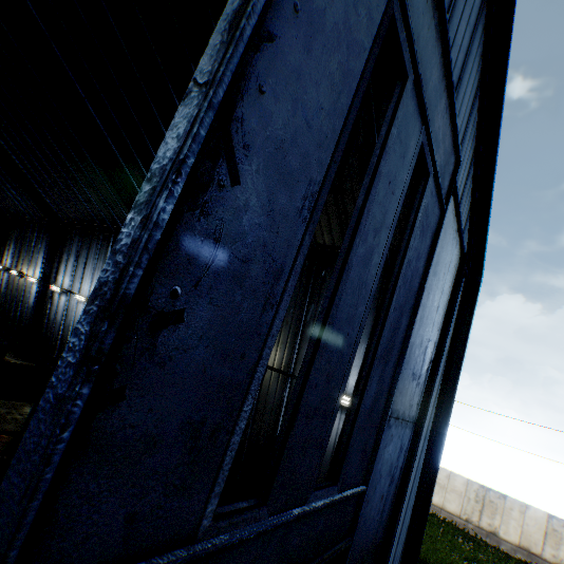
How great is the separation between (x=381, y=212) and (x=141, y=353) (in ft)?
9.28

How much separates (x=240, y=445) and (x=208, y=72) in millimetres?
15294

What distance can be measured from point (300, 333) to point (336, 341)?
35.1ft

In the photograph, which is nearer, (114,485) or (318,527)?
(114,485)

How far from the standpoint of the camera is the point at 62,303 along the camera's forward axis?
2558cm

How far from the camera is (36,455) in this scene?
3.89 feet

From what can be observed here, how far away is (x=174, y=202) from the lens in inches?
56.5

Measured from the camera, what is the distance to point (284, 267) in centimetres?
227

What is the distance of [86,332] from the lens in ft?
4.34

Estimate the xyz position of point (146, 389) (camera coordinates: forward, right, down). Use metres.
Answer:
(1.52, -0.62, 0.50)

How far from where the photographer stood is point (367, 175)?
328 cm

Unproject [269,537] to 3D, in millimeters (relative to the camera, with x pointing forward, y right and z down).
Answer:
(2687, -100, 2116)

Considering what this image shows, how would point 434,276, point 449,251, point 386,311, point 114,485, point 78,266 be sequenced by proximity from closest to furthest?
1. point 114,485
2. point 386,311
3. point 434,276
4. point 449,251
5. point 78,266

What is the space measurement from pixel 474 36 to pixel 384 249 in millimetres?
5064

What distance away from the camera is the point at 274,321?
2.25 metres

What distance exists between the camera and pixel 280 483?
2673 millimetres

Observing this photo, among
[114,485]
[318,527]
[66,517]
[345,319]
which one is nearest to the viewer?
[66,517]

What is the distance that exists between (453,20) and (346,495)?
257 inches

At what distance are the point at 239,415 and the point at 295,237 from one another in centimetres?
123

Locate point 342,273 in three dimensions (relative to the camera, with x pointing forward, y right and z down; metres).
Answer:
(3.01, 0.54, -0.07)

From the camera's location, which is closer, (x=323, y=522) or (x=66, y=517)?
(x=66, y=517)

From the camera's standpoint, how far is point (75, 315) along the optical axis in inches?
954

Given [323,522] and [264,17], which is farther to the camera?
[323,522]
